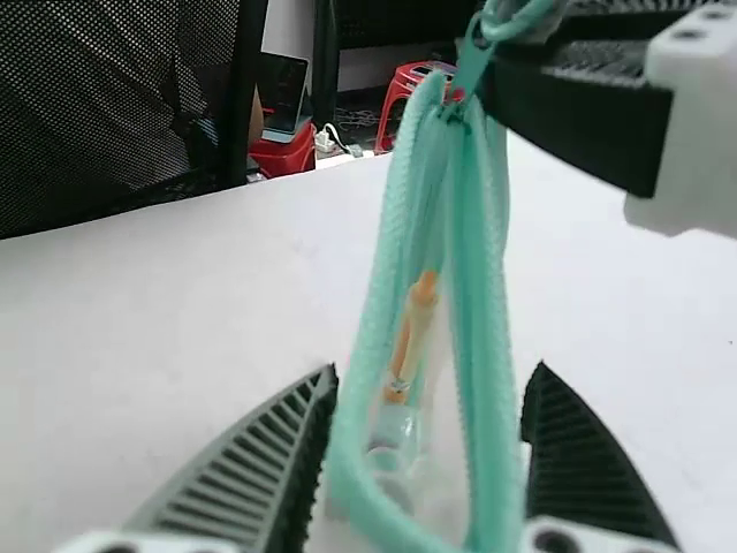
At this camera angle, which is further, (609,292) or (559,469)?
(609,292)

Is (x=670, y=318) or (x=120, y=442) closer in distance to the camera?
(x=120, y=442)

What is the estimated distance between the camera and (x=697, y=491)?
0.318 meters

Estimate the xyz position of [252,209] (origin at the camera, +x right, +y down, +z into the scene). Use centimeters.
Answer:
(-11.2, -6.4, 49.8)

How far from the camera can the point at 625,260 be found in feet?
1.648

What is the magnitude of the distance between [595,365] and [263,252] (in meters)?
0.282

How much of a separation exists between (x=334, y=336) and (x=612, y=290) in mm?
257

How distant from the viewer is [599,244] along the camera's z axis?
51.7 centimetres

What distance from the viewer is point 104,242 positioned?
1.456 feet

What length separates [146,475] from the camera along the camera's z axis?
0.952 ft

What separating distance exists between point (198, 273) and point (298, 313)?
3.70 inches

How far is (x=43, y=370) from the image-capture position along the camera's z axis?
339mm

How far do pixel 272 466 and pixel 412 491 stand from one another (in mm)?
229

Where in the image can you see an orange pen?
[409, 328]

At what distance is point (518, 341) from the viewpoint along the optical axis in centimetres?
40.0

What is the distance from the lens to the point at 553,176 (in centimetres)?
61.5

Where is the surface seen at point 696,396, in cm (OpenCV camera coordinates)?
(23.8, 8.8, 37.9)

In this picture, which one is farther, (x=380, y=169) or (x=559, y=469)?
(x=380, y=169)
